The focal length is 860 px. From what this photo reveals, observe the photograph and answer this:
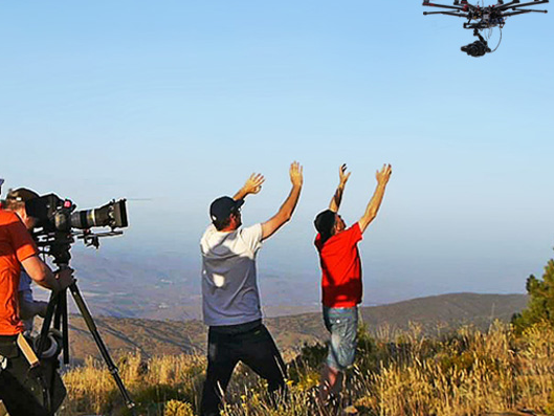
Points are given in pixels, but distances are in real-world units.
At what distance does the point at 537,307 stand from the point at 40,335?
10643 mm

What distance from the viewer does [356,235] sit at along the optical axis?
8.31 meters

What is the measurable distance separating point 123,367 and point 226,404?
5256mm

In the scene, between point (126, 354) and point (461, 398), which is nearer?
point (461, 398)

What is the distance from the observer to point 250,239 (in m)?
7.83

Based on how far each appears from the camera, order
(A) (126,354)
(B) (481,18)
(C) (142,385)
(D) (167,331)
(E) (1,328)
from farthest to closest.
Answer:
(D) (167,331) > (B) (481,18) > (A) (126,354) > (C) (142,385) > (E) (1,328)

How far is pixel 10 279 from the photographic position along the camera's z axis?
586 centimetres

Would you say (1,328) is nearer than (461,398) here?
Yes

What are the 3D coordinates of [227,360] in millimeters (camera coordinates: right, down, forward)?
(-459, 1421, 8105)

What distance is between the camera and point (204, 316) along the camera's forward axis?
27.3ft

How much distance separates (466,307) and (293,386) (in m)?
34.0

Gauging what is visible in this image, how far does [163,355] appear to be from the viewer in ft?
53.9

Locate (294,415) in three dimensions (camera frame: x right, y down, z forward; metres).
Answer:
(0.15, 1.80, 7.58)

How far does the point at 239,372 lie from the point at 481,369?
357 cm

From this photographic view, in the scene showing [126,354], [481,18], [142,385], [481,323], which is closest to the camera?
[142,385]

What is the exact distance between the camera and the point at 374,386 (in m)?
9.51

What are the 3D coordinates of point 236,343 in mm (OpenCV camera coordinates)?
(-382, 1257, 8108)

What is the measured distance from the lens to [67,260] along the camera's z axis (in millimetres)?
6565

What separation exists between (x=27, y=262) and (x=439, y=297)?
4320 cm

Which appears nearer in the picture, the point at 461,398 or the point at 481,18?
the point at 461,398

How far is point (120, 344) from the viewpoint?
39.8 meters

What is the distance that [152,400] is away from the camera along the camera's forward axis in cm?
1007

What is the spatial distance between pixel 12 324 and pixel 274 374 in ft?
10.1
